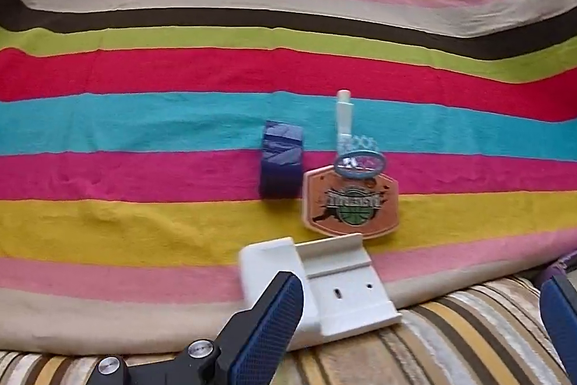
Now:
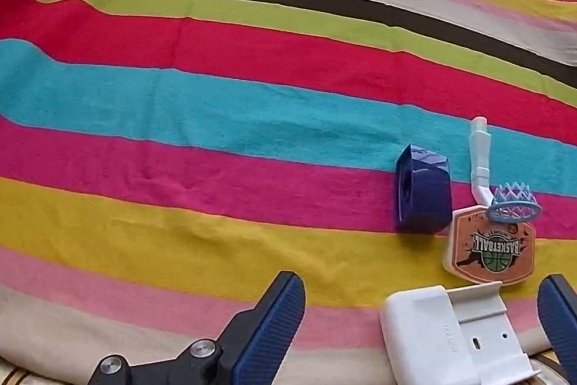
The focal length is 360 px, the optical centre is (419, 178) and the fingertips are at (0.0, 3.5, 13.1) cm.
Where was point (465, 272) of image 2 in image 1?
[322, 227]
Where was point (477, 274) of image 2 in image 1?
[334, 228]
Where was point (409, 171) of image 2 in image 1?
[265, 145]
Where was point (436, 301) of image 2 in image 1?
[280, 252]
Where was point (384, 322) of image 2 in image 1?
[238, 272]
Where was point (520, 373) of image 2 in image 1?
[379, 319]
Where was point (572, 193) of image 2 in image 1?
[454, 151]
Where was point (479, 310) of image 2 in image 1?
[341, 262]
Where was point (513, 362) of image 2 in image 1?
[375, 309]
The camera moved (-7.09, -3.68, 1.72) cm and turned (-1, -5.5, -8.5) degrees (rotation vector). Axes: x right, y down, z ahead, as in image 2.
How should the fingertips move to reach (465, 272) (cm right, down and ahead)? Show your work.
Match in image 1: (322, 227)
Lens distortion: small
Corrected for the turn = (322, 227) rotated by (1, 5.5, 8.5) degrees = (353, 208)
Shift in x = 353 - 465 = -112 px
Pixels from centre = 353 - 419 = -66 px
Depth = (focal length * move right - pixels from centre * move ahead) / shift = (360 * (-7.09) - (-66) * 1.72) / (-112) = (-2552.4 - (-113.52)) / (-112) = -2438.88 / (-112) = 21.8 cm
Right of the camera ~ 2.9 cm
Down from the camera ~ 5.8 cm
Offset = (right, down, depth) - fingertips = (2.9, 5.8, 21.8) - (0.0, 3.5, 13.1) = (2.9, 2.3, 8.7) cm
Is that point where the fingertips would close? no
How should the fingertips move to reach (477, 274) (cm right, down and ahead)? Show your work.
Match in image 1: (334, 228)
Lens distortion: small
Corrected for the turn = (334, 228) rotated by (1, 5.5, 8.5) degrees = (364, 210)
Shift in x = 364 - 477 = -113 px
Pixels from centre = 364 - 419 = -55 px
Depth = (focal length * move right - pixels from centre * move ahead) / shift = (360 * (-7.09) - (-55) * 1.72) / (-113) = (-2552.4 - (-94.6)) / (-113) = -2457.8 / (-113) = 21.8 cm
Right of the camera ~ 3.6 cm
Down from the camera ~ 6.0 cm
Offset = (right, down, depth) - fingertips = (3.6, 6.0, 21.8) - (0.0, 3.5, 13.1) = (3.6, 2.5, 8.7) cm
Is that point where the fingertips would close? no
